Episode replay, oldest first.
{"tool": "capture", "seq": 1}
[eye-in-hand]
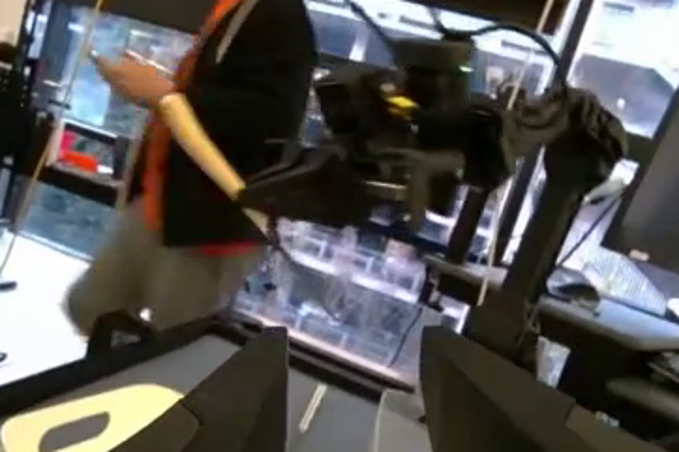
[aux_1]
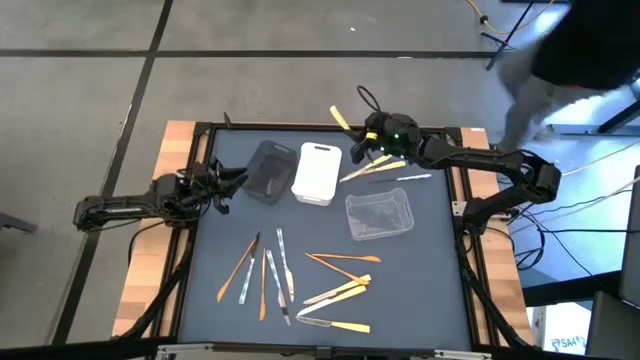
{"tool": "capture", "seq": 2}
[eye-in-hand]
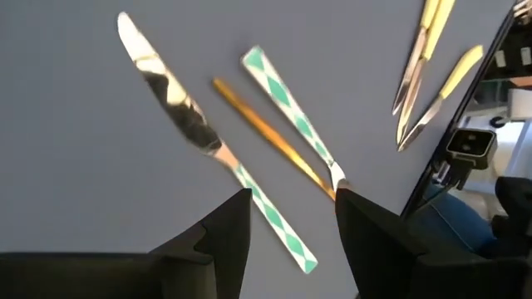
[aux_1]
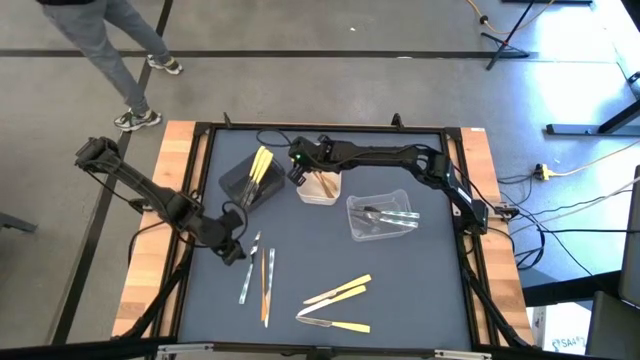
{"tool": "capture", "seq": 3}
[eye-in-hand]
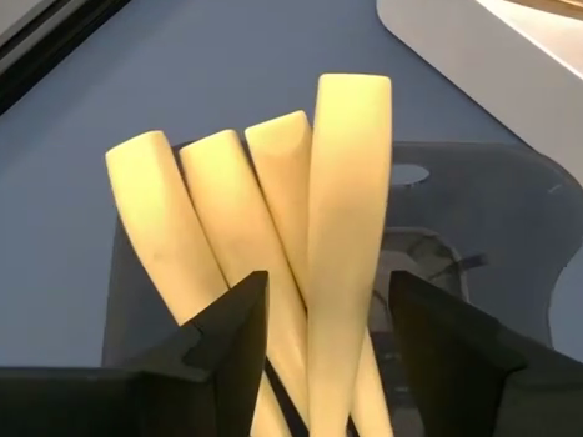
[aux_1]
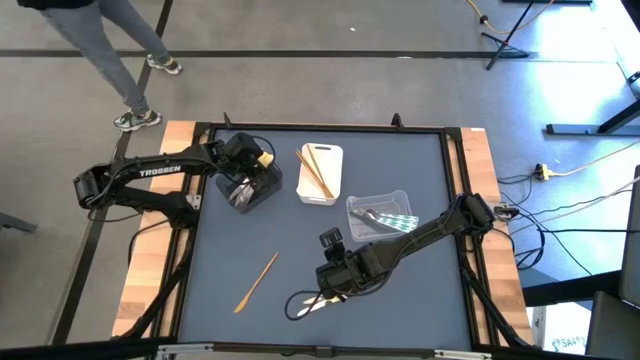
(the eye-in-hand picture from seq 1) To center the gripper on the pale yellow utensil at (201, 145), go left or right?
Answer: left
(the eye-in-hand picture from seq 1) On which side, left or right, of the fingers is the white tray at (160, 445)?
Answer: left
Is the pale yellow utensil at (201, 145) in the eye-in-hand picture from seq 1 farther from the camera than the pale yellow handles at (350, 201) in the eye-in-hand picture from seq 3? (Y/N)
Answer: Y.
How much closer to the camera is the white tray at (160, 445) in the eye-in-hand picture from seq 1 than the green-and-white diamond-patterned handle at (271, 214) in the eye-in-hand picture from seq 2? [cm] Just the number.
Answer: 15.2
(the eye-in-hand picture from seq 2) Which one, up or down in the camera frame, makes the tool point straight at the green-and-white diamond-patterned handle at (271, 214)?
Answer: down
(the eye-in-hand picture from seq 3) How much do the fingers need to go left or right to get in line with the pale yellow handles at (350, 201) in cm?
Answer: 0.5 right
